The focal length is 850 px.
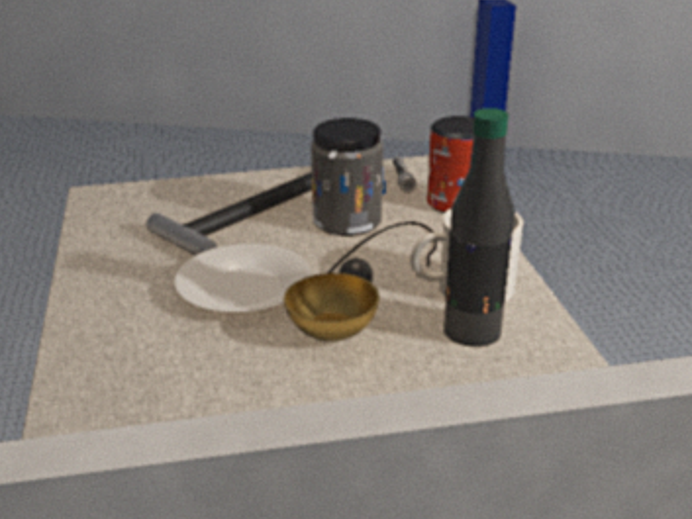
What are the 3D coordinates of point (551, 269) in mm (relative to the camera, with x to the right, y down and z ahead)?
(684, 34, 2849)

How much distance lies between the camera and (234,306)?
91.2 centimetres

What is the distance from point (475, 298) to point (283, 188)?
397 mm

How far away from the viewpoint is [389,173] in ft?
4.057

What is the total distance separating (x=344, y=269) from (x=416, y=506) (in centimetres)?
64.2

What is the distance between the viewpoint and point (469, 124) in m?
1.092

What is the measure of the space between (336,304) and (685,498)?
607 mm

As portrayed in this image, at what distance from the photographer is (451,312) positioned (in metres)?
0.848

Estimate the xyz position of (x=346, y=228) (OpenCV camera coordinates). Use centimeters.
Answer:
(0.0, -3.8, 105.3)

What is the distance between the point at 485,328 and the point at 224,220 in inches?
15.26

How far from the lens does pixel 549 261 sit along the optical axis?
2.896 m

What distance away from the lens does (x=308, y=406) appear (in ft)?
0.931

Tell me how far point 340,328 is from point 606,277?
2.154 m

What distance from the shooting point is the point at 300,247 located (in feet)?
3.415

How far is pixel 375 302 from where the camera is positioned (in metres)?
0.868

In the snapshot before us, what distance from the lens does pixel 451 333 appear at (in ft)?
2.815

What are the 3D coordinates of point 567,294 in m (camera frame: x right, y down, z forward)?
(0.700, 0.113, 2.706)
